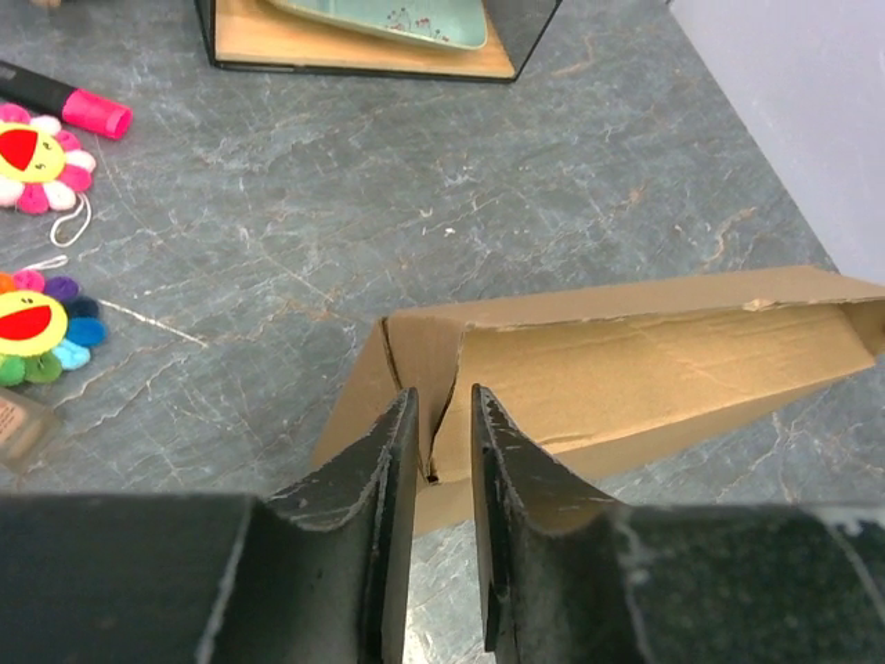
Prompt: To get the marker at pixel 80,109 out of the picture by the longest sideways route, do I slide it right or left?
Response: right

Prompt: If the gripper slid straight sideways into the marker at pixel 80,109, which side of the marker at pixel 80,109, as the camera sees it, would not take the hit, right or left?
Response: left

